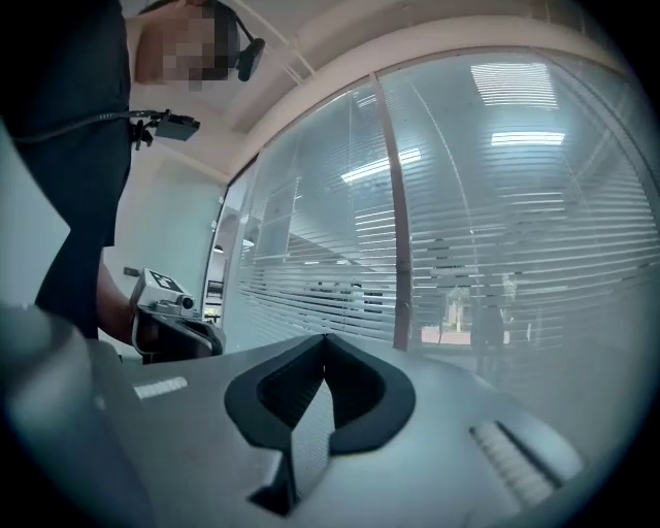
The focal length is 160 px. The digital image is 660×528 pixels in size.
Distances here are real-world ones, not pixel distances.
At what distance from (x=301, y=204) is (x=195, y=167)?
2.14m

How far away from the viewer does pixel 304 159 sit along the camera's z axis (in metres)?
0.75

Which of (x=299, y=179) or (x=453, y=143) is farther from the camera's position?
(x=299, y=179)

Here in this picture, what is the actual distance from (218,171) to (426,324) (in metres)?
2.68

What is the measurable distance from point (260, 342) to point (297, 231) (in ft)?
1.78

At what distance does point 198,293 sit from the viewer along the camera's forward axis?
4.644 feet

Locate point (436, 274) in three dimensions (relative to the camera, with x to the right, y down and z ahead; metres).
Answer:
(0.229, 0.031, 0.292)

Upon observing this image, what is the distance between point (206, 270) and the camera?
59.73 inches

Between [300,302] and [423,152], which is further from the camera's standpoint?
[300,302]

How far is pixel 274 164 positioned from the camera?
964 millimetres

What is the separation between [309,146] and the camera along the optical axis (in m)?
0.75

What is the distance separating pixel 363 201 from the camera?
0.46 meters

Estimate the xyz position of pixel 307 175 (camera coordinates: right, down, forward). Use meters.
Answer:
(-0.102, -0.406, 0.688)

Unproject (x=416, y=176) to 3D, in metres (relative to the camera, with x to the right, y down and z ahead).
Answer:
(0.235, -0.227, 0.359)

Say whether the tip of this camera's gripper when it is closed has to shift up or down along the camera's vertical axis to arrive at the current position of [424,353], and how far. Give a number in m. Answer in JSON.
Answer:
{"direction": "down", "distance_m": 0.142}

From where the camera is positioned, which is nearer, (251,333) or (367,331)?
(367,331)

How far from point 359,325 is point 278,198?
751 millimetres

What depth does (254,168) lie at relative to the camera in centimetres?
118.2

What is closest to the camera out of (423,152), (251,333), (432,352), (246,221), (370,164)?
(432,352)

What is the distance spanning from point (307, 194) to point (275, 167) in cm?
51.5

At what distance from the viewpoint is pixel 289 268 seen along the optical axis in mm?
624

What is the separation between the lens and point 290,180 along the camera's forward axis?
775mm

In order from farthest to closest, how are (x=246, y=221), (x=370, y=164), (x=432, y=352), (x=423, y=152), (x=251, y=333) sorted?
(x=246, y=221) > (x=251, y=333) > (x=370, y=164) > (x=423, y=152) > (x=432, y=352)

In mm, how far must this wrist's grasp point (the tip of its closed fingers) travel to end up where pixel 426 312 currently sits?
284

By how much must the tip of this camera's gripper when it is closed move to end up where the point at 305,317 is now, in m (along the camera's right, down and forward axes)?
(-0.074, 0.144, 0.411)

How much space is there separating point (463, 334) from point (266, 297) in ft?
2.32

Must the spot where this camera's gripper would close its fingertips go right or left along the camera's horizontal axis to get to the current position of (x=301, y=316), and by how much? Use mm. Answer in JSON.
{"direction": "left", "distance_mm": 91}
